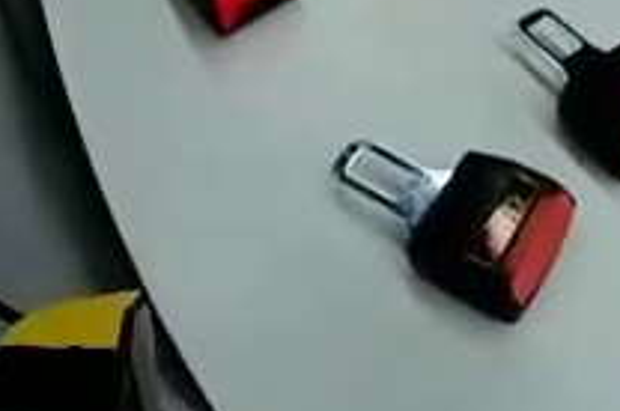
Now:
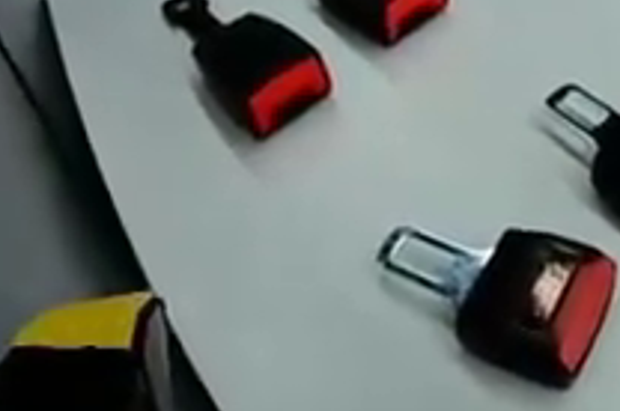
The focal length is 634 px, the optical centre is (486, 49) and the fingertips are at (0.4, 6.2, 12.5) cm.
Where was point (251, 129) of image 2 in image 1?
[214, 25]
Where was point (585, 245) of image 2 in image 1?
[545, 177]
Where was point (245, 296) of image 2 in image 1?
[196, 199]
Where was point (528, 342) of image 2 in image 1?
[479, 272]
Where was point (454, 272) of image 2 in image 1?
[410, 191]
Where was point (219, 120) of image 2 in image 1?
[182, 12]
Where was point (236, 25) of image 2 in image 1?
out of view
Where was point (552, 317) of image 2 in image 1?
[507, 249]
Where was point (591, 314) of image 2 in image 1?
[545, 249]
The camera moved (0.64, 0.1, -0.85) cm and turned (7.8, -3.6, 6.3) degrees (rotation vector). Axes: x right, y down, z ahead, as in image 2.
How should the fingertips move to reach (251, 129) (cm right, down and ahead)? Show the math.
Same point in image 1: (214, 25)
Lens distortion: too large to triangulate
Depth ≈ 30.3 cm
Right of the camera ≈ -11.9 cm
Down from the camera ≈ 4.0 cm
Offset = (right, down, depth) - fingertips = (-11.9, 4.0, 30.3) - (0.4, 6.2, 12.5) = (-12.3, -2.2, 17.8) cm
Between the fingers? no
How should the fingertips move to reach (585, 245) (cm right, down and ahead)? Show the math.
Same point in image 1: (545, 177)
Lens distortion: too large to triangulate
Depth ≈ 23.8 cm
Right of the camera ≈ 3.9 cm
Down from the camera ≈ 7.7 cm
Offset = (right, down, depth) - fingertips = (3.9, 7.7, 23.8) - (0.4, 6.2, 12.5) = (3.5, 1.5, 11.3) cm
Between the fingers? no
